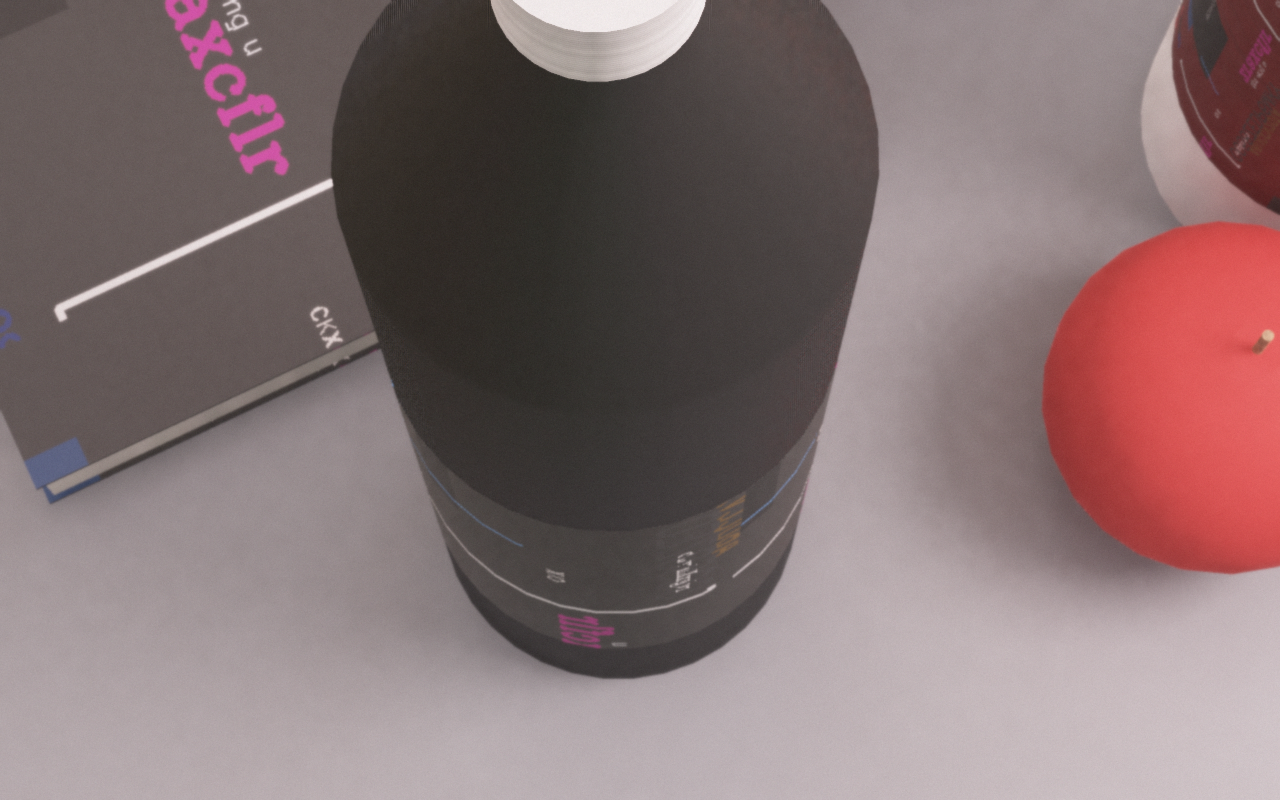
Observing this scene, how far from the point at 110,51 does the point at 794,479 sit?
24.1cm

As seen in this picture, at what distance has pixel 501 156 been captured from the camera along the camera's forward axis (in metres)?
0.364

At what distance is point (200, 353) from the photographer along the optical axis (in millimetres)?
627

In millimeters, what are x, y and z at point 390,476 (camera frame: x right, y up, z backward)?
(-62, -19, -634)

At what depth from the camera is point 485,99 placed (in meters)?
0.361

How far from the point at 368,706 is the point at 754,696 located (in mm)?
94

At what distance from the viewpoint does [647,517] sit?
18.22 inches

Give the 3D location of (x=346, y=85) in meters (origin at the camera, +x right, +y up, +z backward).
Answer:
(-0.047, 0.051, -0.410)

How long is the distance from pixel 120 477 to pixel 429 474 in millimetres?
154

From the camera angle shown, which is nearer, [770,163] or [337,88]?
[770,163]

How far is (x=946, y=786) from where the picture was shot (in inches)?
24.09

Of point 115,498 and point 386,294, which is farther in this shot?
point 115,498

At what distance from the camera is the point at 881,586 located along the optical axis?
62.6 centimetres

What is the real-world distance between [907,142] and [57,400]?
22.4 cm

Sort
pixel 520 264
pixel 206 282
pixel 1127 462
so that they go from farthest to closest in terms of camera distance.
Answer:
pixel 206 282, pixel 1127 462, pixel 520 264

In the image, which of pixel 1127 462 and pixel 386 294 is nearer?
pixel 386 294

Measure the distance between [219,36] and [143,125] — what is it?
3.0 centimetres

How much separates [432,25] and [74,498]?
28.8 centimetres

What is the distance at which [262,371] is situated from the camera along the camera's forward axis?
62.5 cm

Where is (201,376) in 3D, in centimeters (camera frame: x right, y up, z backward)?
(-10.7, 0.6, -62.5)

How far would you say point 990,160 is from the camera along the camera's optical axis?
0.657 m

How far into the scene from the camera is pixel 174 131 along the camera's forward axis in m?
0.643

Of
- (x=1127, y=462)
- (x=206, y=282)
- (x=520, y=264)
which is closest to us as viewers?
(x=520, y=264)
